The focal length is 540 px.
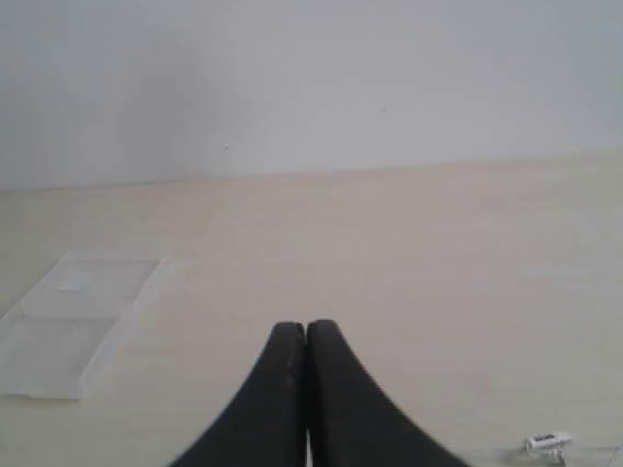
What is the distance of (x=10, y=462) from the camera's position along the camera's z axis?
1.154 ft

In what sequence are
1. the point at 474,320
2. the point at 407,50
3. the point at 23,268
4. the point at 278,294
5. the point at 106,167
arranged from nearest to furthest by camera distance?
the point at 474,320
the point at 278,294
the point at 23,268
the point at 407,50
the point at 106,167

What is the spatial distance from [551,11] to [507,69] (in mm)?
75

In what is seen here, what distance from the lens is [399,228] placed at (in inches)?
22.84

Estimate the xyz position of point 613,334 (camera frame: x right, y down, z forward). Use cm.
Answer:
(22.6, 7.6, 41.9)

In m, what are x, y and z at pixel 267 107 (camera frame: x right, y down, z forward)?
(-0.057, -0.160, 0.681)

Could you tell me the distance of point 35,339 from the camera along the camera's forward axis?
0.456 metres

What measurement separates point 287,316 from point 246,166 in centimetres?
31.7

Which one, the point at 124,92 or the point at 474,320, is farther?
the point at 124,92

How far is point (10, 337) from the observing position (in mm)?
461

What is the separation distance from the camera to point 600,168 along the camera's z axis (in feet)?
2.212

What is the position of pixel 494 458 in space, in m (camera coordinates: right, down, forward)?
(0.108, 0.134, 0.334)

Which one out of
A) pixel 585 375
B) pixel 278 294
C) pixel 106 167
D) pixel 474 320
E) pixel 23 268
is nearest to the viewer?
pixel 585 375

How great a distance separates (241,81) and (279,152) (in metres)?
0.105

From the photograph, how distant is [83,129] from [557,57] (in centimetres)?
59.6

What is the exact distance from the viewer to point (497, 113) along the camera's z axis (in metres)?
0.677

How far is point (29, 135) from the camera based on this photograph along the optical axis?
28.00 inches

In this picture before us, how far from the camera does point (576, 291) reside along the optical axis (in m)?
0.467

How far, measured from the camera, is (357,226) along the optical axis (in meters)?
0.592

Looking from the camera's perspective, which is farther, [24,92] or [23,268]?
[24,92]

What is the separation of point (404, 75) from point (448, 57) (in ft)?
0.176

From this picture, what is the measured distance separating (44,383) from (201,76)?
40.3 cm

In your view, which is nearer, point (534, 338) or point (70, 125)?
point (534, 338)
